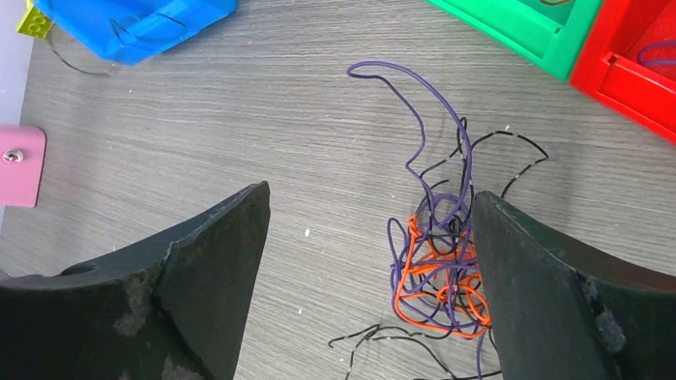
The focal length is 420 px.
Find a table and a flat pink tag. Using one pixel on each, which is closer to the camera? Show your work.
Table: pixel (285, 109), depth ≈ 35.6 cm
Flat pink tag: pixel (1, 166), depth ≈ 54.4 cm
Compare the depths: 35.6 < 54.4
Answer: table
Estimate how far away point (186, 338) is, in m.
0.085
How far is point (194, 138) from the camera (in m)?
0.415
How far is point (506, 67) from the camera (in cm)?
26.4
